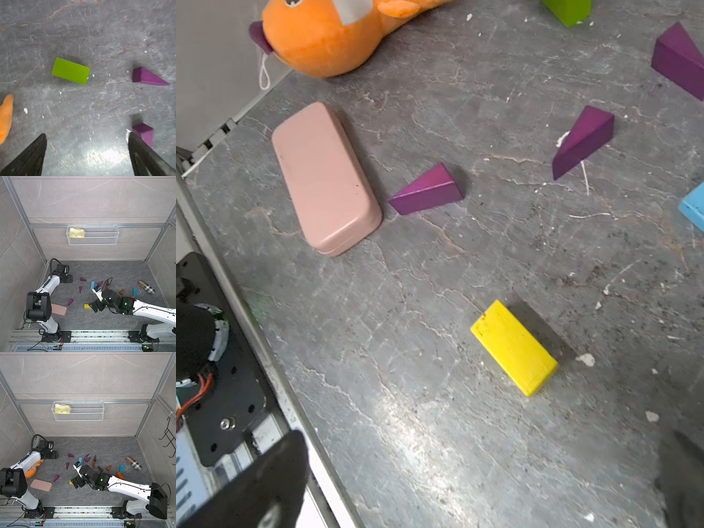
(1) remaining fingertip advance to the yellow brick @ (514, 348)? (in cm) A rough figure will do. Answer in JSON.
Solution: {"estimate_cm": 13}
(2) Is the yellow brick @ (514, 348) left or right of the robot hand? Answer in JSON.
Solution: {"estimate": "right"}
